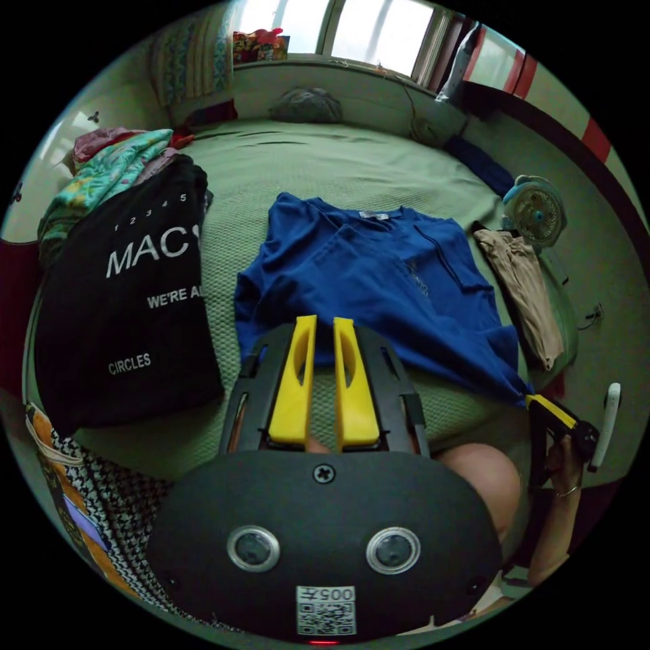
Query: Which is the far one, the spot at (405, 204) or the spot at (426, 307)?
Result: spot at (405, 204)
Query: Of the spot at (410, 289) and the spot at (201, 410), which one is farther from the camera?
Result: spot at (410, 289)
Query: how far away is the spot at (420, 233) from the camera in this shot
Use centimeters.
Result: 41.4
